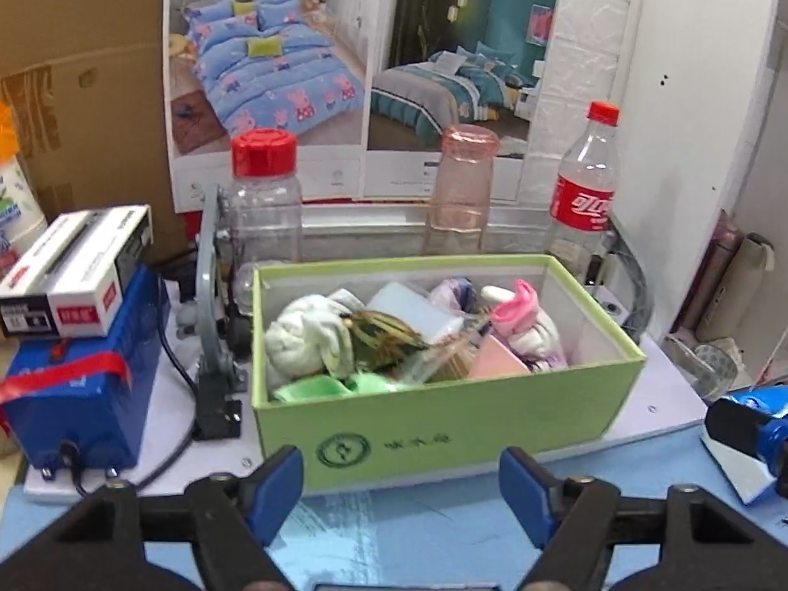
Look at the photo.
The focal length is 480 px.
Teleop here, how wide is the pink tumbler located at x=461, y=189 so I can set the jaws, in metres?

0.053 metres

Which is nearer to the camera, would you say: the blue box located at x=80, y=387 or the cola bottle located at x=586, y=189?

the blue box

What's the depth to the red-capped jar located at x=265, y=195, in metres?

0.369 metres

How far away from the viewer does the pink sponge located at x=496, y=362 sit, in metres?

0.377 metres

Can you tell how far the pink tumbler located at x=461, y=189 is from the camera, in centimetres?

41.5 centimetres

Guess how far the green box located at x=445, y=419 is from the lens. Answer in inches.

12.2 inches

